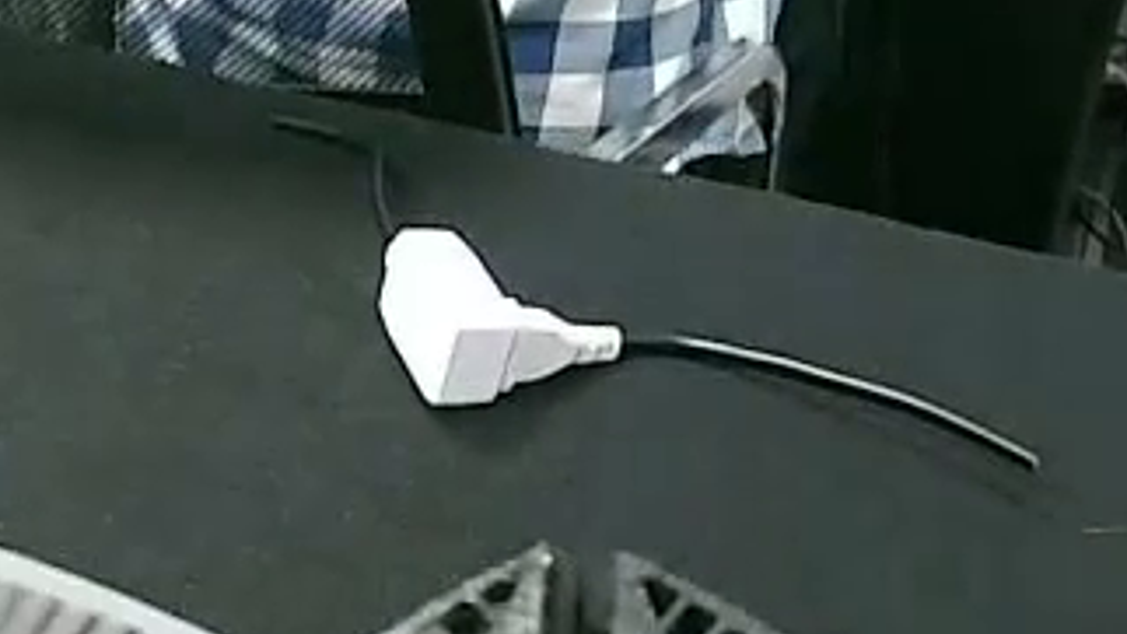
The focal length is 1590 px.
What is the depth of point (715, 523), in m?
0.372
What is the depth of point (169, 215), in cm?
45.9
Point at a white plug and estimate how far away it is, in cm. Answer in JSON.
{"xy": [467, 341], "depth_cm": 40.2}
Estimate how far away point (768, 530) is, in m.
0.371
